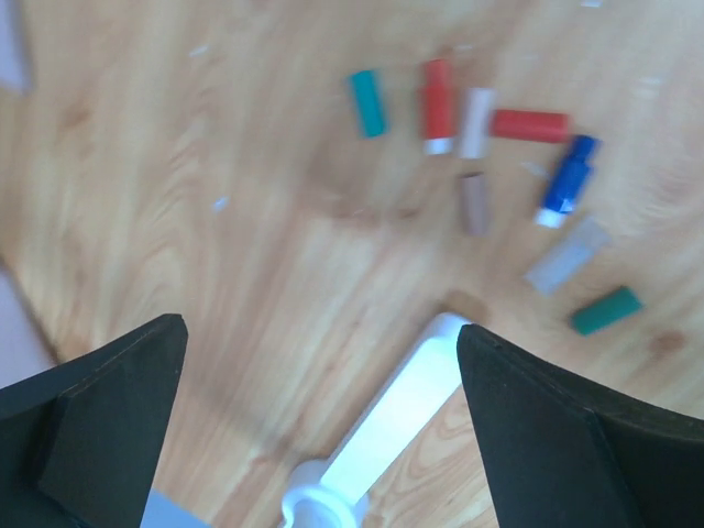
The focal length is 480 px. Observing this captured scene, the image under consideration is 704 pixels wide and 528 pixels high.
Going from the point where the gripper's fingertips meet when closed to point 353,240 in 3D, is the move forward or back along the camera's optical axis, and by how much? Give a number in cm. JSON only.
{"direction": "forward", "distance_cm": 11.4}

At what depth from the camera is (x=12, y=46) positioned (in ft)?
0.857

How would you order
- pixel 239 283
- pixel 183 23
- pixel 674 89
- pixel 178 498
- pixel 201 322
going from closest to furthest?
pixel 674 89
pixel 183 23
pixel 239 283
pixel 201 322
pixel 178 498

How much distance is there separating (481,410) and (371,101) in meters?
0.152

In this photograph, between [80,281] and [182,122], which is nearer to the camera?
[182,122]

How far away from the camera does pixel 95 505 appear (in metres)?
0.089

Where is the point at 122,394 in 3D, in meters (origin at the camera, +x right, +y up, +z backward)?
(-0.051, -0.029, -0.101)

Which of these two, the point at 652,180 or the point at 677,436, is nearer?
the point at 677,436

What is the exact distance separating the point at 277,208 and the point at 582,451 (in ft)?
0.701

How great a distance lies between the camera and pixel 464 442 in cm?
29.7

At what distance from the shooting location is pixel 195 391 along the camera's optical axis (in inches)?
13.53

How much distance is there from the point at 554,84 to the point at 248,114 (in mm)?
148

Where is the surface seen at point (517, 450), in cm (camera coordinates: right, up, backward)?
(3.6, -4.0, -10.4)

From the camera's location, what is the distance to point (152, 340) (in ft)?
0.390

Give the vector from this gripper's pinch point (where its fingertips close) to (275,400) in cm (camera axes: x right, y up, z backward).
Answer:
(-4.3, -7.5, -17.7)

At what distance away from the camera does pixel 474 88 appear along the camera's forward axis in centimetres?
21.1

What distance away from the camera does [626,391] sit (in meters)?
0.257

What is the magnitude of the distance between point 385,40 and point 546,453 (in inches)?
7.46

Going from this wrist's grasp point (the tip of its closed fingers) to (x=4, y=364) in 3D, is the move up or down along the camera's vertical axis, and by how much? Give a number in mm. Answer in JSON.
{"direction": "down", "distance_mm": 55}

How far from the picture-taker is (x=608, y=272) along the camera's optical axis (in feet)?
0.771

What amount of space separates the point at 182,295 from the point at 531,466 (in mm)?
262

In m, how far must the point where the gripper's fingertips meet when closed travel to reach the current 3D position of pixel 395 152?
0.122

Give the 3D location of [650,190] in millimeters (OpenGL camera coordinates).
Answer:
(131, 32, -217)

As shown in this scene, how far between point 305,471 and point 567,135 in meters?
0.268

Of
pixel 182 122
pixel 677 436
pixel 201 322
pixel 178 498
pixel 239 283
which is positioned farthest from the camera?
pixel 178 498

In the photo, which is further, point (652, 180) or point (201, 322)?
point (201, 322)

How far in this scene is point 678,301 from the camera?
0.232 meters
